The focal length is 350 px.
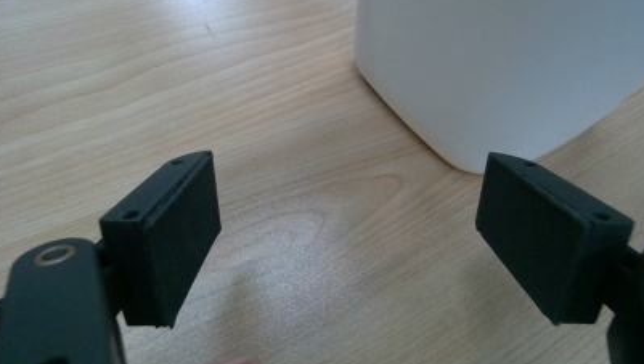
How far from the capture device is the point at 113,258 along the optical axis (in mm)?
70

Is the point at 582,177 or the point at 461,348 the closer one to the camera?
the point at 461,348

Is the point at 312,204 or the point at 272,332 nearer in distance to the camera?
the point at 272,332

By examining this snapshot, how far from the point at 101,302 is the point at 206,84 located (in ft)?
0.452

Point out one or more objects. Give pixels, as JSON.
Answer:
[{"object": "bin", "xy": [503, 63]}]

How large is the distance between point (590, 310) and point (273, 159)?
4.54 inches

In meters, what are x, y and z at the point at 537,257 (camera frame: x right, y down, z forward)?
(0.052, 0.018, 0.082)

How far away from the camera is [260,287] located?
4.67 inches

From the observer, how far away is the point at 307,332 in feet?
0.365

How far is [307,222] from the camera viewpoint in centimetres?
13.3

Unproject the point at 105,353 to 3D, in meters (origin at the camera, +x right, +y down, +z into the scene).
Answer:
(-0.029, 0.023, 0.047)

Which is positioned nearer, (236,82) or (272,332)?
(272,332)

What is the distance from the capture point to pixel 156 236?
0.235 ft

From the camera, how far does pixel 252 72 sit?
0.589 feet

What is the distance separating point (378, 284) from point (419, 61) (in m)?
0.086

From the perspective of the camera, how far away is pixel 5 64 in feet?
0.577

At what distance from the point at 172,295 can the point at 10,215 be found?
98 millimetres

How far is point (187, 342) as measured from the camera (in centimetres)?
10.9
